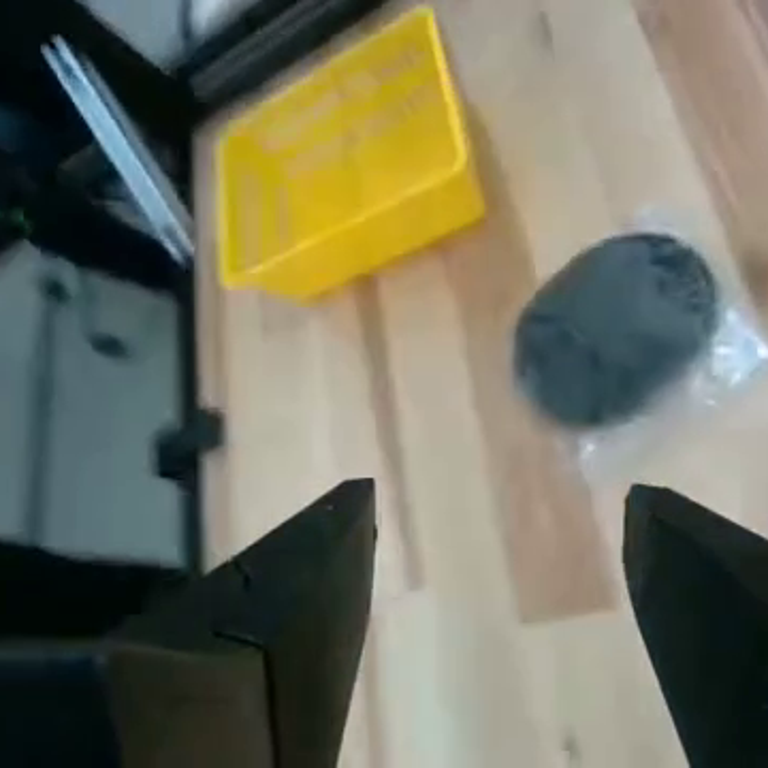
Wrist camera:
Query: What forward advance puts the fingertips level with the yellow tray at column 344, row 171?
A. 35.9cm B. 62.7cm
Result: A
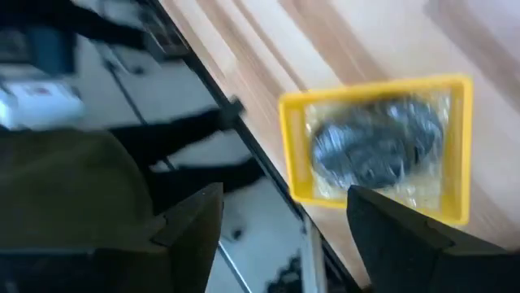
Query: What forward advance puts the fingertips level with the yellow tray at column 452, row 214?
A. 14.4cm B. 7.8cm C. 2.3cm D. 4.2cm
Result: B
